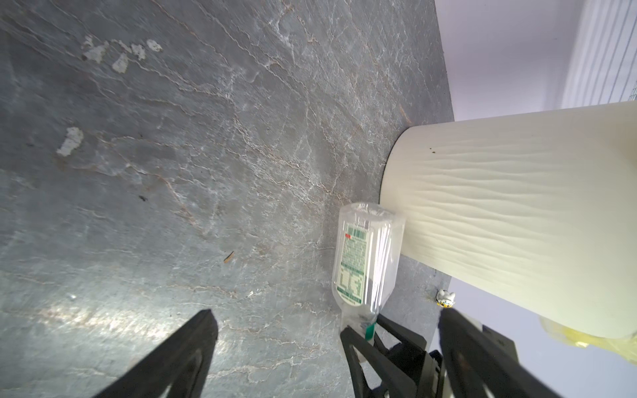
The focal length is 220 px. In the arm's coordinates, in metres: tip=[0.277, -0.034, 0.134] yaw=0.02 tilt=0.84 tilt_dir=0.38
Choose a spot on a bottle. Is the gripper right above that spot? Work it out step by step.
Bottle: at (365, 262)
Where the gripper would land: (207, 242)
Error right in the picture ≈ 0.130 m
Error up in the picture ≈ -0.043 m
Picture right, in the arm's axes = (cos(yaw), sin(yaw)) = (cos(0.02), sin(0.02)) = (1.000, 0.020)
Picture up, in the arm's axes = (-sin(yaw), cos(yaw)) = (-0.020, 1.000)
Move = error right * picture right + error up * picture up = 0.130 * (1.000, 0.020) + (-0.043) * (-0.020, 1.000) = (0.131, -0.040) m
Goal = tip + move = (0.277, -0.034) + (0.131, -0.040) = (0.408, -0.074) m
Distance to move = sqrt(0.131^2 + (-0.040)^2) = 0.137 m
Lined up (within 0.02 m)? 0.137 >= 0.02, so no
